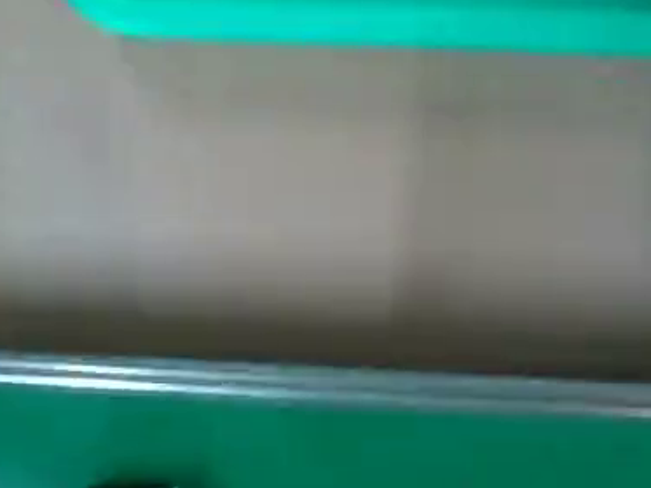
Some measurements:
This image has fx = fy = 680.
> Depth-wise, which is further back, the point at (x=648, y=126) or the point at (x=100, y=401)? Reply in plain English.
The more distant is the point at (x=648, y=126).
> how far the point at (x=100, y=401) from the point at (x=484, y=42)
A rough figure will do. Reply in plain English.
~7 in
> Checking: how far is the point at (x=217, y=25) from my camera right now? A rough figure will do. Reply in plain English.
It's roughly 9 in from the lens.
> Which of the point at (x=280, y=457) and the point at (x=337, y=49) is at the front, depth-wise? Reply in plain English.
The point at (x=280, y=457), by the look of it.
> dist the point at (x=217, y=25) to the point at (x=280, y=457)? A rough figure will do. Reply in plain English.
About 6 in.
> Under 4.1 in from the camera, the point at (x=508, y=32)?
No.
